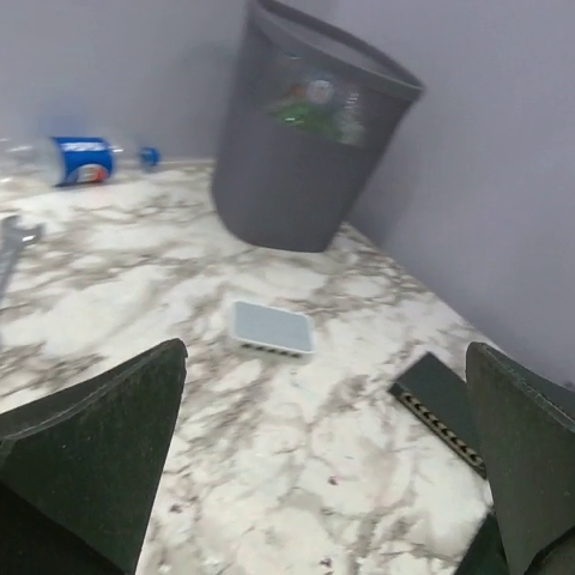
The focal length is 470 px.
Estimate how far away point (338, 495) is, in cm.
45.9
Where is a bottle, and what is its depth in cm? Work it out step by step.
Location: (56, 161)
Opposite edges: (75, 136), (76, 183)
Span in the image = √((76 − 75)² + (183 − 136)²) = 47 px
Physical span ≈ 6.2 cm
Depth = focal length × physical span / span in the image = 470 × 6.2 / 47 = 62.0 cm
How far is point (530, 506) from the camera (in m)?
0.099
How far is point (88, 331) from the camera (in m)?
0.477
